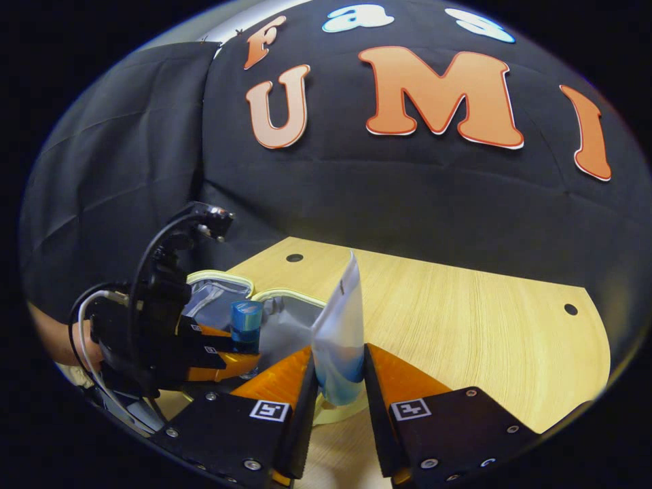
> Point (492,231) farther than point (325,354) by?
By about 0.325m.
> I'm trying to tell which is farther from the camera, point (437,242) or point (390,408).
Point (437,242) is more distant.
> Now determine: point (492,314) or point (441,207), which is farther from the camera?
Point (441,207) is more distant.
> If you measured straight from point (441,207) to point (492,231) with a ruler, what would you get?
Looks like 0.151m.
